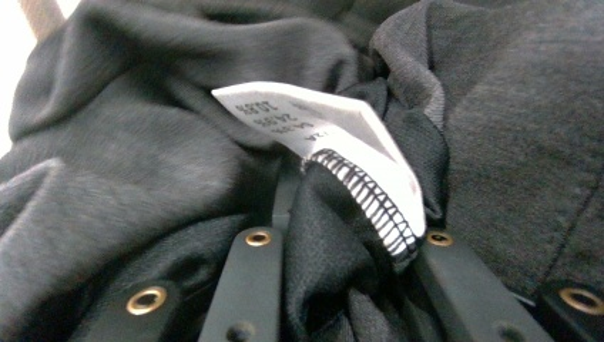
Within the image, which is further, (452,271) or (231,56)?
(231,56)

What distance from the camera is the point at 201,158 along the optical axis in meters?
0.095

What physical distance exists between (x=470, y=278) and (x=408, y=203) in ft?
0.070

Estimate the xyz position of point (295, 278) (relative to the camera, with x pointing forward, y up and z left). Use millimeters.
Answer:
(70, -24, 2)

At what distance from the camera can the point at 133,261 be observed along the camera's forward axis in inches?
3.28

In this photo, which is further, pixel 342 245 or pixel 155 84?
pixel 155 84

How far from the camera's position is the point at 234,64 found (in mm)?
104

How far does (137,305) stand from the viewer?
2.41 inches

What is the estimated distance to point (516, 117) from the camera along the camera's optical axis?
0.083 metres

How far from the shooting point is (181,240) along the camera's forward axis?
8.5 cm

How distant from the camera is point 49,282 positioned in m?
0.074

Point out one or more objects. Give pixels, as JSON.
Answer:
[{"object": "white care label", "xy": [321, 128]}]

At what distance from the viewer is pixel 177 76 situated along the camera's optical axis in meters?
0.107

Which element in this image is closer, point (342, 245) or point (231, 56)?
point (342, 245)

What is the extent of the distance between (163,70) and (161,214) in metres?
0.052

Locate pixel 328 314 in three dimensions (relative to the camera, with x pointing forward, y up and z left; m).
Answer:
(0.072, -0.033, -0.006)

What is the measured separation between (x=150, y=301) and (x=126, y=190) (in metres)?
0.035

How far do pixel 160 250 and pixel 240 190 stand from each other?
0.027 meters
